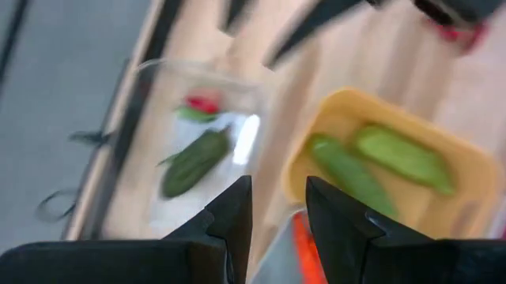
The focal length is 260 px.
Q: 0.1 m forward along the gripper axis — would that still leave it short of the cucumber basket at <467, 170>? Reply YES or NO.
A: YES
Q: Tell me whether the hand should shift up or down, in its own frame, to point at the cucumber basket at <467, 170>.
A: Down
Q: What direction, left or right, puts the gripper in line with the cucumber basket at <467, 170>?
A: Right
